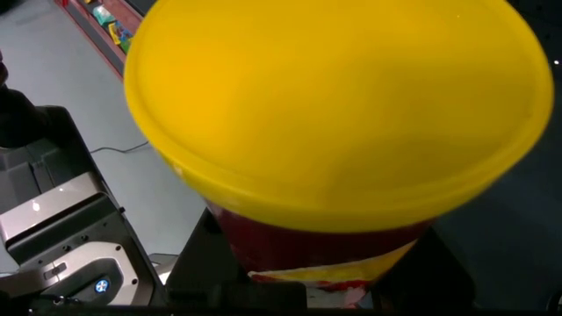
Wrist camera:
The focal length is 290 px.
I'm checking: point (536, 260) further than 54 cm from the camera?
no

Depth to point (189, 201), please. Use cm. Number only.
128.0

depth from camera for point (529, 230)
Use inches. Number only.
9.3

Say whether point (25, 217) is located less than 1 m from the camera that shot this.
yes

